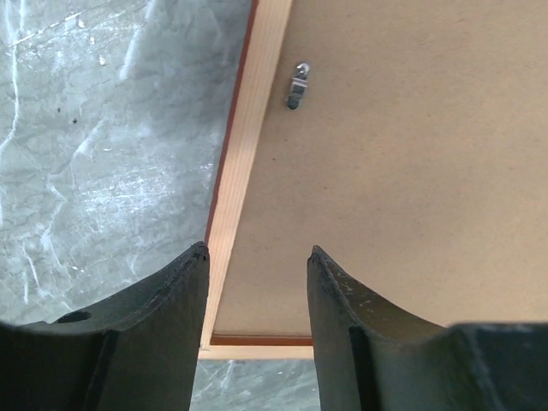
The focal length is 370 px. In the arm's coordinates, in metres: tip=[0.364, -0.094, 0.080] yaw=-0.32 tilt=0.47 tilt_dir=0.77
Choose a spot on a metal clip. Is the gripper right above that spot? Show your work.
Metal clip: pixel (298, 85)
Going straight down, the gripper lands at: (240, 196)
Gap right in the image ~ 0.030 m
Gap up in the image ~ 0.055 m
Image right, in the arm's axes = (cos(yaw), sin(yaw)) = (cos(-0.32), sin(-0.32)) = (0.949, -0.315)
Image up, in the arm's axes = (-sin(yaw), cos(yaw)) = (0.315, 0.949)
Move = gap right * image right + gap up * image up = 0.030 * (0.949, -0.315) + 0.055 * (0.315, 0.949) = (0.046, 0.043) m
Goal = tip + move = (0.364, -0.094) + (0.046, 0.043) = (0.410, -0.051) m
Length of the move = sqrt(0.046**2 + 0.043**2) = 0.063 m
Lined up (within 0.02 m)? 0.063 >= 0.02, so no
